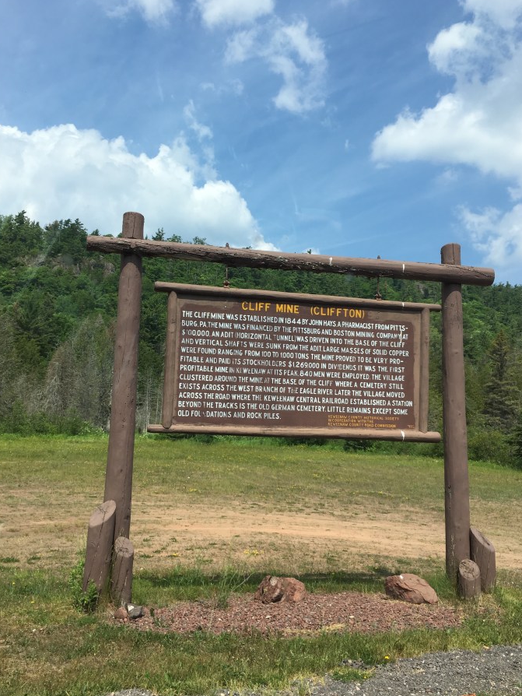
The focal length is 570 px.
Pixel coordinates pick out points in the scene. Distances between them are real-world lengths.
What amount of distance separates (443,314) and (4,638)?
6.39m

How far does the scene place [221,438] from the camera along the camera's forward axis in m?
36.5

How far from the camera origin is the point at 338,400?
7.42 meters

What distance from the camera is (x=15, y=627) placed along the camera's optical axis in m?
5.75

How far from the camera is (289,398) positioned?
7293 mm

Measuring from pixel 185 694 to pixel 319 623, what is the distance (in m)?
2.33

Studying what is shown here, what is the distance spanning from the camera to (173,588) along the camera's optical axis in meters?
7.32

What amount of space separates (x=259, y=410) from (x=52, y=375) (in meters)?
64.6

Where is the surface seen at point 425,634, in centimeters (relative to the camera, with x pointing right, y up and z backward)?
(164, -285, -571)

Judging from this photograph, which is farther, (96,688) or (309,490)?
(309,490)

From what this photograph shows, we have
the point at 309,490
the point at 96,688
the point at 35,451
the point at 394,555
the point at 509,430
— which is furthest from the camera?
the point at 509,430

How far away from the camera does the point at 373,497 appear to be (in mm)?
18486

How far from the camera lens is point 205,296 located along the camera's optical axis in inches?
286

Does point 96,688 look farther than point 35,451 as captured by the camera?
No

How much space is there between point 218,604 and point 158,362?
6926cm

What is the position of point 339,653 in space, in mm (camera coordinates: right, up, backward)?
(685, -2662, -4983)

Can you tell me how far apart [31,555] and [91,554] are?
3.82m

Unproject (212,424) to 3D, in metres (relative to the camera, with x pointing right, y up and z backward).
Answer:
(-0.60, -0.95, -7.08)

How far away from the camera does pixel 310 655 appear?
16.1ft

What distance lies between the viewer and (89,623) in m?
5.88

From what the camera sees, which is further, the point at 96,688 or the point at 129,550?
the point at 129,550

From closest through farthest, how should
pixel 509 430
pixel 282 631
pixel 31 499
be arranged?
pixel 282 631 < pixel 31 499 < pixel 509 430

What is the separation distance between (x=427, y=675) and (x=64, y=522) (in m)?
9.43
